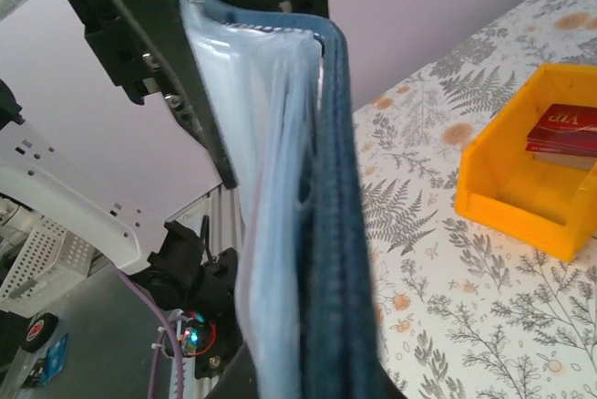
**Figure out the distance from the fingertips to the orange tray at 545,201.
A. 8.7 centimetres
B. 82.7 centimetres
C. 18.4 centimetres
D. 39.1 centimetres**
D. 39.1 centimetres

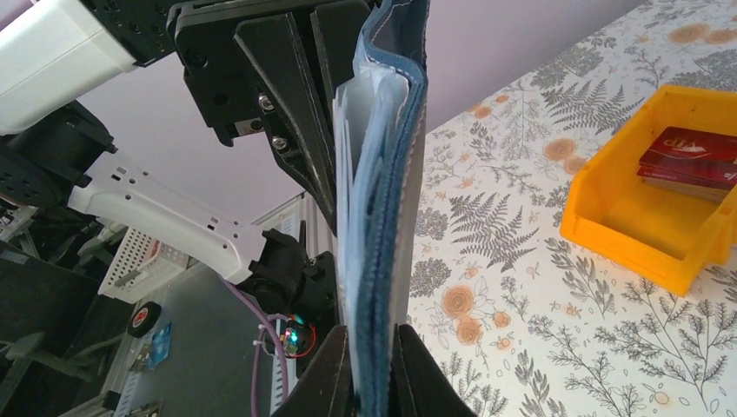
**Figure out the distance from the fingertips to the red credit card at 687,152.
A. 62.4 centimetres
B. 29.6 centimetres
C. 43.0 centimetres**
C. 43.0 centimetres

